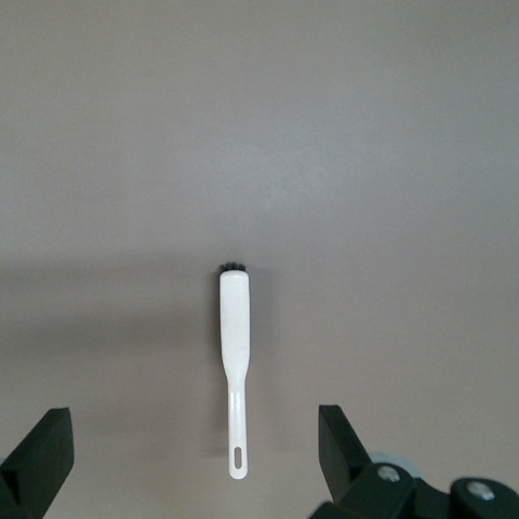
### Need to know: does aligning with the handle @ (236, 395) require a leftward move of the jaws?
no

### In a straight line, how far is the brush from the fingertips, in cm?
38.5

### Along the gripper's forward direction, how far do the fingertips have left to the handle, in cm?
38.1

